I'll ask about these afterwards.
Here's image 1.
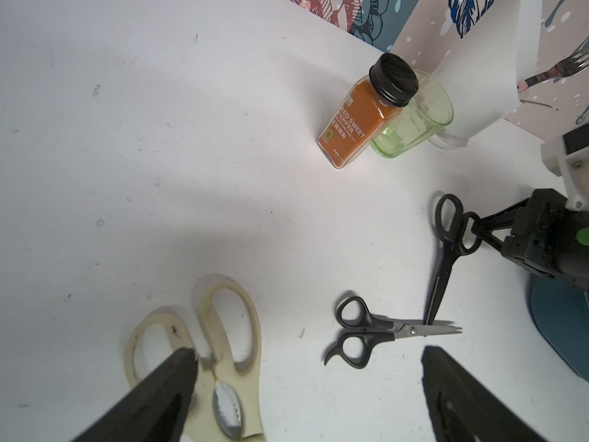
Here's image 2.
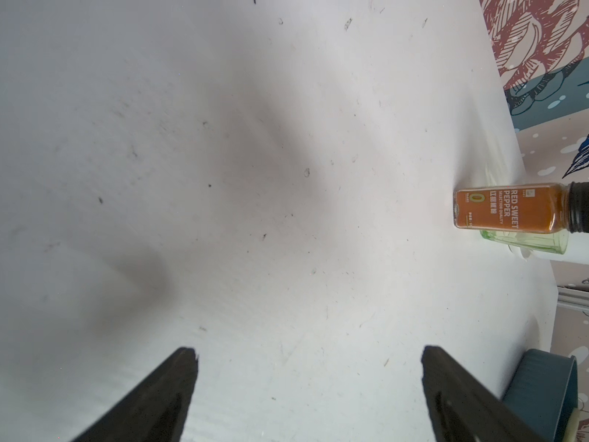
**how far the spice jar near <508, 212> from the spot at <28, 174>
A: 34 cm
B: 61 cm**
A

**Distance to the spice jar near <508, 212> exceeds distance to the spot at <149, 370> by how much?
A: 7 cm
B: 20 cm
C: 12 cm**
C

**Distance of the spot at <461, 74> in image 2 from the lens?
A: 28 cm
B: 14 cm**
A

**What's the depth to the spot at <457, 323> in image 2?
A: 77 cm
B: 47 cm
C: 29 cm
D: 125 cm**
C

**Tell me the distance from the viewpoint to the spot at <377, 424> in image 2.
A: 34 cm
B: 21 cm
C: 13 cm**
B

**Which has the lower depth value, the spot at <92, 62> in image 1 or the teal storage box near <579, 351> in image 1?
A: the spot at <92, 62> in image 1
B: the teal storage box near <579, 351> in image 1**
A

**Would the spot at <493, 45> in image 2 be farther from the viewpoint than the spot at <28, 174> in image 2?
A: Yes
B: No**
A

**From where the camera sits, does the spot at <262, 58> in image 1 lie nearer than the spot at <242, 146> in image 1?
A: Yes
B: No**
B

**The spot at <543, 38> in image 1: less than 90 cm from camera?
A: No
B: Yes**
B

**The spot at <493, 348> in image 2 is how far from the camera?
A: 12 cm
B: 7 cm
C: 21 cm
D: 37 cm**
D

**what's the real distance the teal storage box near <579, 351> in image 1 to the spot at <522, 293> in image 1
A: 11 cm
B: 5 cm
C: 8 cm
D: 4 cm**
C

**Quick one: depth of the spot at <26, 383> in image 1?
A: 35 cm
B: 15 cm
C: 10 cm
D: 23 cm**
B

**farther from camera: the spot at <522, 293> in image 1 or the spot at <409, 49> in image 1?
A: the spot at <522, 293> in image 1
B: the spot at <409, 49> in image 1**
B

